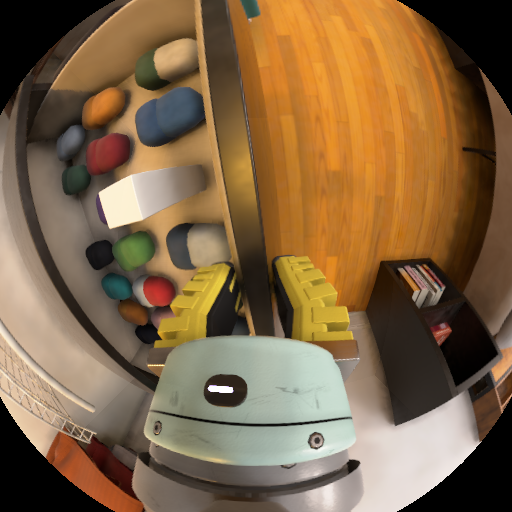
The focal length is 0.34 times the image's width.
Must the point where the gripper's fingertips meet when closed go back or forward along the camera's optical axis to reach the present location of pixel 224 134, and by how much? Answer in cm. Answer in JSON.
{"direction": "back", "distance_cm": 5.2}

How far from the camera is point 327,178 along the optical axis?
643 millimetres

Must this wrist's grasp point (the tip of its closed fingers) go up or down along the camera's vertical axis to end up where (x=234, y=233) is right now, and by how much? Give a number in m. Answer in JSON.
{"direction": "up", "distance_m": 0.032}

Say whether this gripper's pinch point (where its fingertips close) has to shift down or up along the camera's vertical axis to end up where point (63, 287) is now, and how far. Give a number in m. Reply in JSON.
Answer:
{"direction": "down", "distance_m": 0.019}

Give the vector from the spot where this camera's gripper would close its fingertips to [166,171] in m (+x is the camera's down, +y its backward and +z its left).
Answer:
(-0.095, -0.013, 0.078)

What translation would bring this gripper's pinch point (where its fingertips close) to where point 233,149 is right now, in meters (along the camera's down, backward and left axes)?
(-0.068, 0.049, 0.009)

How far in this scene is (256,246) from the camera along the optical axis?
9.1 centimetres

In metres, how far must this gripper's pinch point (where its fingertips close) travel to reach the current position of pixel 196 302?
0.044

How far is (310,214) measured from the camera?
734 millimetres

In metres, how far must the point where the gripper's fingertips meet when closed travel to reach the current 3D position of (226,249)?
0.104

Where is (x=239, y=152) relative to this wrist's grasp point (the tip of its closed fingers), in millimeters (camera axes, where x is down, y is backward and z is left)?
(-66, 48, 7)

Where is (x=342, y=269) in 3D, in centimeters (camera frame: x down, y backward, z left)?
(7.0, -84.3, -45.2)

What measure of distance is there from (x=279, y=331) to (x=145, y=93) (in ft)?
1.202

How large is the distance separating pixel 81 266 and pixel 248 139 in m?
0.445

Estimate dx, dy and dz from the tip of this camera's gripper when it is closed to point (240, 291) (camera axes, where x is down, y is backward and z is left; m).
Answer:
(0.005, -0.007, 0.011)

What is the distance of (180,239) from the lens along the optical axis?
0.198m

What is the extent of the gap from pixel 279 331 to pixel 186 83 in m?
0.323

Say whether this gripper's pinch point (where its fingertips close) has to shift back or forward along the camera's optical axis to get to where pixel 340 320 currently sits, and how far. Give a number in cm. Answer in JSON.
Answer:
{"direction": "back", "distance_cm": 5.5}

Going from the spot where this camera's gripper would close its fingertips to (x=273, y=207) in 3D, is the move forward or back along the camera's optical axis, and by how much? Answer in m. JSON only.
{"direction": "forward", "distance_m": 0.032}

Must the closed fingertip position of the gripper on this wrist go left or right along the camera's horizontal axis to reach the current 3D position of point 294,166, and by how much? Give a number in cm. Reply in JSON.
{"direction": "right", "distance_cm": 15.8}
